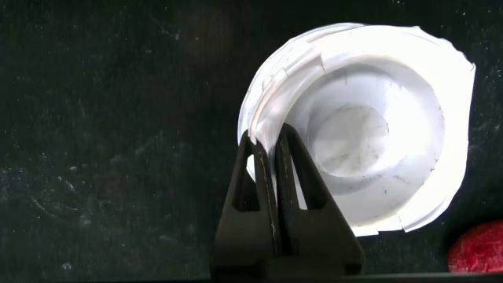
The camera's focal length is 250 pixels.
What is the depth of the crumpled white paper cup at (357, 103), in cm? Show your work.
Actual size ≈ 10.6 cm
Endpoints: (284, 45), (460, 184)
Size in the image = √((460 − 284)² + (184 − 45)²) = 224 px
Distance = focal length × actual size / size in the image = 250 × 10.6 / 224 = 11.8 cm
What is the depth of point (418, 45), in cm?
10.3
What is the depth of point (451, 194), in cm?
12.0
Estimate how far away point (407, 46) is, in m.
0.104
